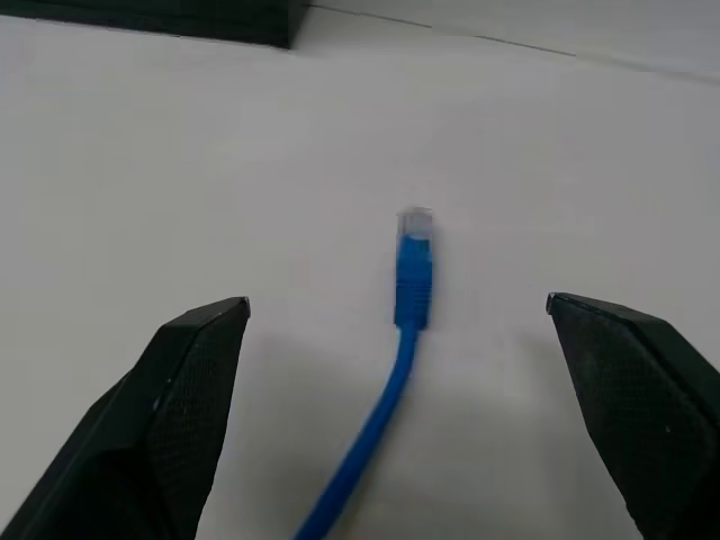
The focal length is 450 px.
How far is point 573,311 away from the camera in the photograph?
0.301 ft

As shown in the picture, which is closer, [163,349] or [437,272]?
[163,349]

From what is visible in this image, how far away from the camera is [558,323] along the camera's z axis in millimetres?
97

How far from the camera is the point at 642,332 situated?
7.1cm

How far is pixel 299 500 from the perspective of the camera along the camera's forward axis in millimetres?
95

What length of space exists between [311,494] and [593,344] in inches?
2.60

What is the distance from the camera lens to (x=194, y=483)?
0.227ft

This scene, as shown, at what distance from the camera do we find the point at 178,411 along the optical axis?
0.211 feet

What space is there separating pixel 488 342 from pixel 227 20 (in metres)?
0.191

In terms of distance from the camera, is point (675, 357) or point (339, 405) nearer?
point (675, 357)

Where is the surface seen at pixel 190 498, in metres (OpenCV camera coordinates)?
(-0.025, 0.035, 0.068)

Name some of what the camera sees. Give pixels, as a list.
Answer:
- blue ethernet cable (398, 374)

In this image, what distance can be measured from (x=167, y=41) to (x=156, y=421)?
0.221 metres

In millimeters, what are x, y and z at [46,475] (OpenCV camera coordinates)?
(-41, 27, 58)

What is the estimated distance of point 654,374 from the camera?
6.6cm

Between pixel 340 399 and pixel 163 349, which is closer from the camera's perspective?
pixel 163 349

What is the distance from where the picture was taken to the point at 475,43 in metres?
0.231
